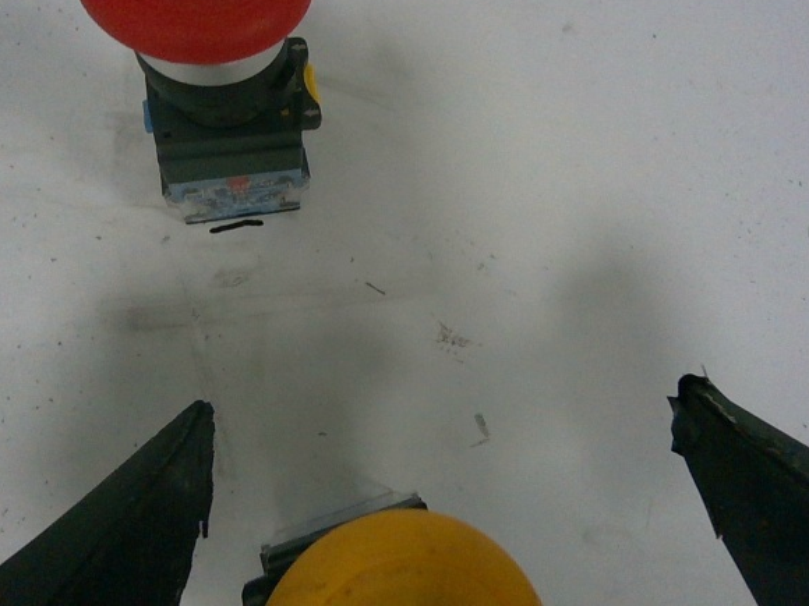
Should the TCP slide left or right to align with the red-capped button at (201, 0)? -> Left.
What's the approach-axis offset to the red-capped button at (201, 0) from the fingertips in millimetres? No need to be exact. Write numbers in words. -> Twenty-four millimetres.
